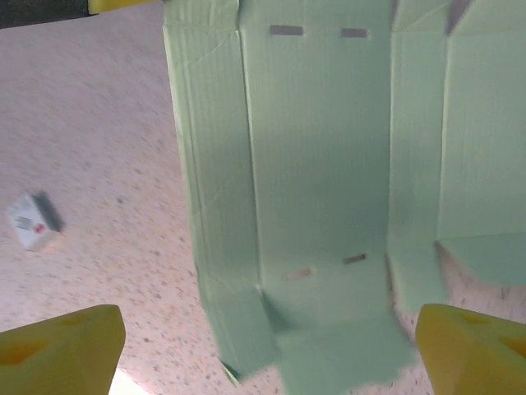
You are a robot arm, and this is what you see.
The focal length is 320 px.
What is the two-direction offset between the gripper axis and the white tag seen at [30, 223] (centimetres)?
23.6 cm left / 8.9 cm down
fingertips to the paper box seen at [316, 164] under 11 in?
Yes
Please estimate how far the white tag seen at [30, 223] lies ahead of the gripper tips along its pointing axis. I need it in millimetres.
207 mm
